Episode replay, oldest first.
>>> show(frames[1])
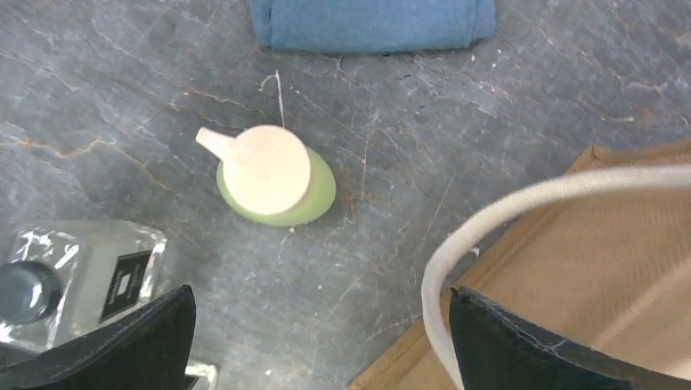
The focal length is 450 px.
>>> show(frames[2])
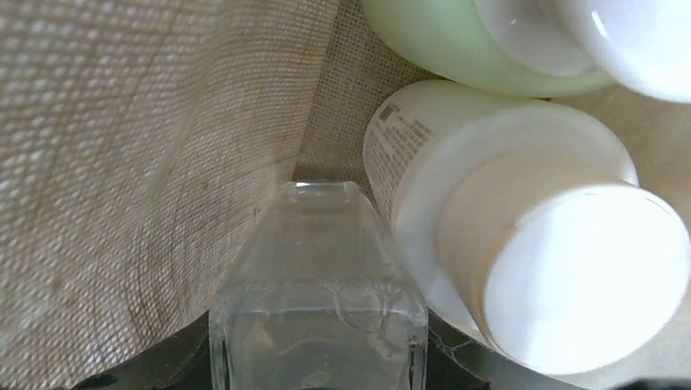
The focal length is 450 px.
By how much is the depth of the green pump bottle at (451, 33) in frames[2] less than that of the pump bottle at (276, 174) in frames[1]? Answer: 13.8 centimetres.
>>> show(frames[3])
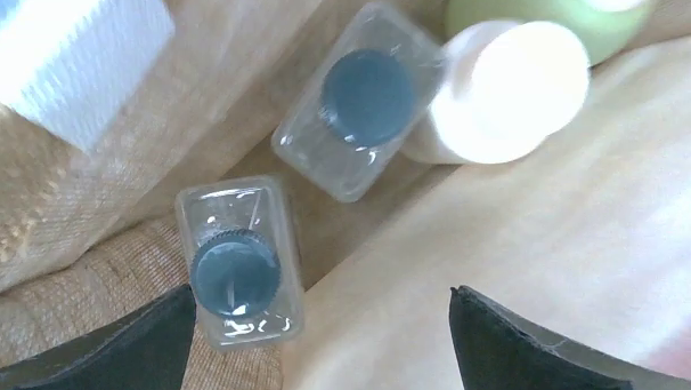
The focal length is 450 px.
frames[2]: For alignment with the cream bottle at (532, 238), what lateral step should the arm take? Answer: Right: 4.4 centimetres.
